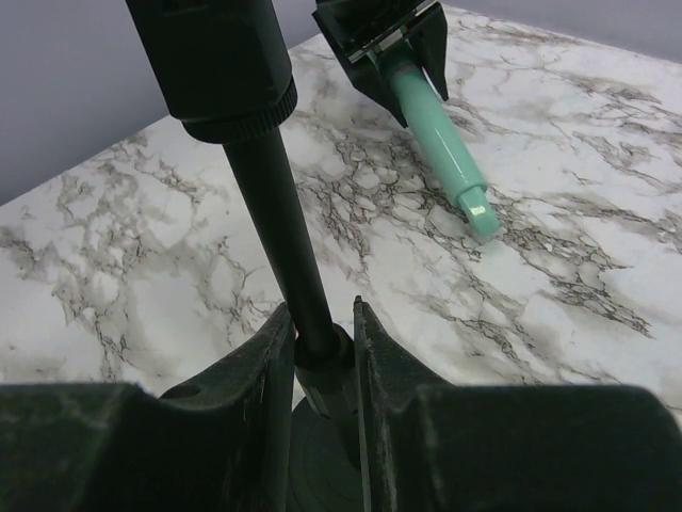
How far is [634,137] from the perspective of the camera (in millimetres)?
392

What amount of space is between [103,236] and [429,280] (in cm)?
31.9

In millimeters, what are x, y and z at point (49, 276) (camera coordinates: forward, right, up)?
(388, -276, -17)

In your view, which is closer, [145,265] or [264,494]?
[264,494]

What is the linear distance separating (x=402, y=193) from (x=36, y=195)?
412 mm

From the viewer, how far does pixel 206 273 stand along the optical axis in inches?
14.28

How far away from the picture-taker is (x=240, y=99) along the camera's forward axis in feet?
0.22

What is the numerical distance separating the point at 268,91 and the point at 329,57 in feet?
1.84

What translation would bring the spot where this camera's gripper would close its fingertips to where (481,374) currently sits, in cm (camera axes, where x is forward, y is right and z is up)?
(12.6, 9.7, -5.7)

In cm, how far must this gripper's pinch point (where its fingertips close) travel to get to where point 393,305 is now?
17.4

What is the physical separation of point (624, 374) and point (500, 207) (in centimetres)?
16.0

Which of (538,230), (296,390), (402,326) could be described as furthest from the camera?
(538,230)

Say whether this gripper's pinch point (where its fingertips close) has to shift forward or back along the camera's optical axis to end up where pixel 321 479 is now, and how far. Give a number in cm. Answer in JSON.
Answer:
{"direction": "forward", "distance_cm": 9.0}

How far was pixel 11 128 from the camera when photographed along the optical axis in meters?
0.47

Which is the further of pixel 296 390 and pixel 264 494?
pixel 296 390

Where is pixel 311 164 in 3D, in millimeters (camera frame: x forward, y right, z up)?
(433, -33, 97)

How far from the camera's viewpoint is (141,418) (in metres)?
0.04

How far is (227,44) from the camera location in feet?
0.20

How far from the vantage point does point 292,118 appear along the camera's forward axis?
48.9 centimetres

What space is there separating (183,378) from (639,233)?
1.203 feet

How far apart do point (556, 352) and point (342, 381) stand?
0.20 meters

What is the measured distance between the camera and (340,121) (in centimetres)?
47.4

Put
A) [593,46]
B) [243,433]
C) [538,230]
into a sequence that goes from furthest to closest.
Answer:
[593,46] > [538,230] > [243,433]

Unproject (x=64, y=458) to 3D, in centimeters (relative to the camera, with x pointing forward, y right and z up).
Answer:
(3.1, -2.1, -1.5)

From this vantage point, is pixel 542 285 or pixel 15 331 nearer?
pixel 542 285

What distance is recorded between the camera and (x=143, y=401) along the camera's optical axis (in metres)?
0.04

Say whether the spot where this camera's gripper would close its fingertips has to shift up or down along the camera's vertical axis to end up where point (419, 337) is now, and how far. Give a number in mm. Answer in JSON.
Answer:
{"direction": "down", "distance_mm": 37}
